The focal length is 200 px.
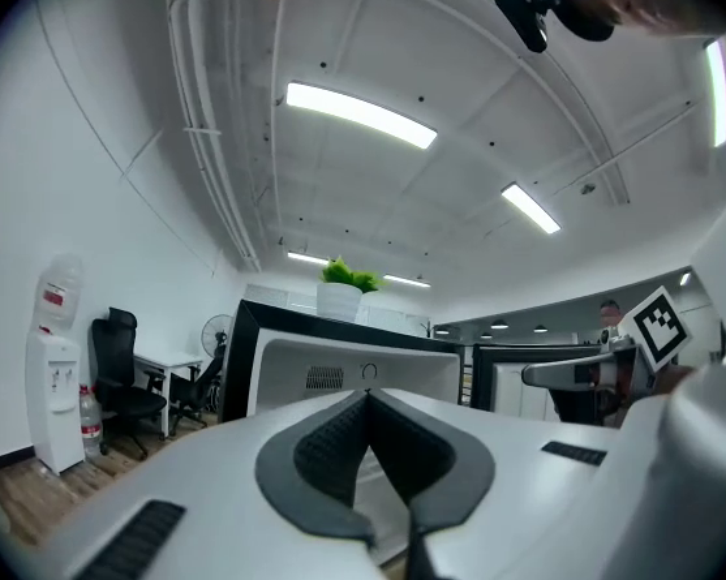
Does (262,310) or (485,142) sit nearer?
(262,310)

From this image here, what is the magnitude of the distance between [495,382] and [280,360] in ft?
1.379

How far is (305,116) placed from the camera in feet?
6.705

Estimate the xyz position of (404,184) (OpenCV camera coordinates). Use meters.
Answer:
(0.682, -1.749, 2.994)

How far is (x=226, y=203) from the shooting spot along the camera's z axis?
96.87 inches

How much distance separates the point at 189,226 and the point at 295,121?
208.0 cm

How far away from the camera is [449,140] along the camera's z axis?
6.940 feet

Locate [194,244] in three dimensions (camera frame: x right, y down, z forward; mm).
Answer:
(-2626, -727, 2506)

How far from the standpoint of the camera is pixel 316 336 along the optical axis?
7.75 inches

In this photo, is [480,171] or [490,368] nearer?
[490,368]

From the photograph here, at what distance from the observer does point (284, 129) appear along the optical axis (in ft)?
7.292

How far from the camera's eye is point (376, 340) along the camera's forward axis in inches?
9.56

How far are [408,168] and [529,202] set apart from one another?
1755mm

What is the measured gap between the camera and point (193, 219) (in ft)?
7.563

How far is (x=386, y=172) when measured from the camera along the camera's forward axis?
282.9 cm

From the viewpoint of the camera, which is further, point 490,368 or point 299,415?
point 490,368

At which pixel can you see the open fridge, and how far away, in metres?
[340,360], 0.435 metres

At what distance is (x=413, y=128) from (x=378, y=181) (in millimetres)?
1678
